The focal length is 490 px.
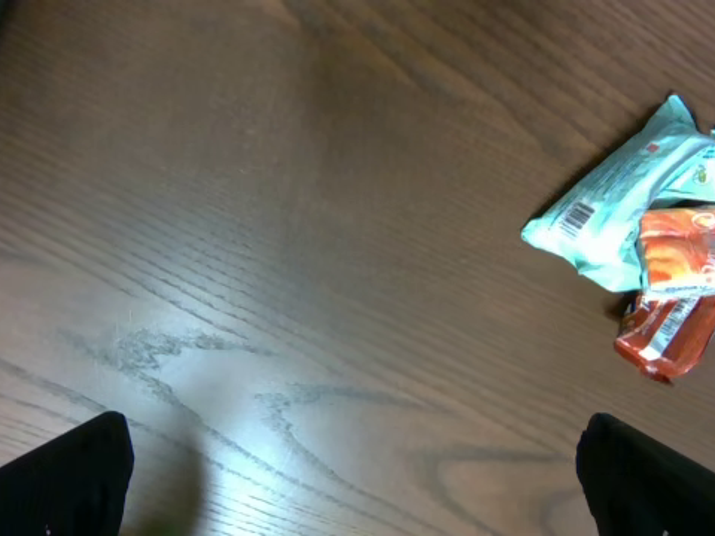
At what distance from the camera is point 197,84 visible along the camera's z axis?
269 mm

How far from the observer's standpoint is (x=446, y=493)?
0.335m

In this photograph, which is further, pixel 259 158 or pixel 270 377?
pixel 270 377

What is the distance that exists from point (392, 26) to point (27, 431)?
12.83 inches

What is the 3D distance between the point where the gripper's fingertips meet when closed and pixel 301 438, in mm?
235

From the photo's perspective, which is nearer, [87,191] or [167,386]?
[87,191]

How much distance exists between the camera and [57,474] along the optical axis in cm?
7.3

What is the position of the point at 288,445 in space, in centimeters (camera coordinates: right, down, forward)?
(-4.5, 11.6, 31.4)

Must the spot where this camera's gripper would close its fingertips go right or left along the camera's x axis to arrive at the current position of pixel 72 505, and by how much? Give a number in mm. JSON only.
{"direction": "left", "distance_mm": 45}

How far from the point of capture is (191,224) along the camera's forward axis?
0.282 meters

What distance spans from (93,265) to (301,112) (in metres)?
0.150

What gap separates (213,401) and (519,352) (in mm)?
201

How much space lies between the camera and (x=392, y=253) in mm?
301

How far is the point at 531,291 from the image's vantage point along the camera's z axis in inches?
12.48

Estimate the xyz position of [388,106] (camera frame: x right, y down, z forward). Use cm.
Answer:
(1.8, -9.5, 28.5)

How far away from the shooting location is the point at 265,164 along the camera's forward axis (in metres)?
0.282

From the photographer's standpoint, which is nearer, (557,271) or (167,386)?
(167,386)

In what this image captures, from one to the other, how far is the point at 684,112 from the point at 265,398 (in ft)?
1.040

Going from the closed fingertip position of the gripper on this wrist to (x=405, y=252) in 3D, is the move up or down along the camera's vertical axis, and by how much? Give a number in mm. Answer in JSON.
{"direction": "up", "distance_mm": 44}

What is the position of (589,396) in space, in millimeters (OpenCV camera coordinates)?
(162, 90, 337)

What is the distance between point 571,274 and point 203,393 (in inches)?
9.80

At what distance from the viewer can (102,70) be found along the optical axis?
0.262m

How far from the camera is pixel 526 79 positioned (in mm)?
293

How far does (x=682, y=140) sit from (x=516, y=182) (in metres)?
0.090

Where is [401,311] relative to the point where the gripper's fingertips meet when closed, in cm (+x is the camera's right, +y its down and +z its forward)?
(2.9, -0.6, 21.3)
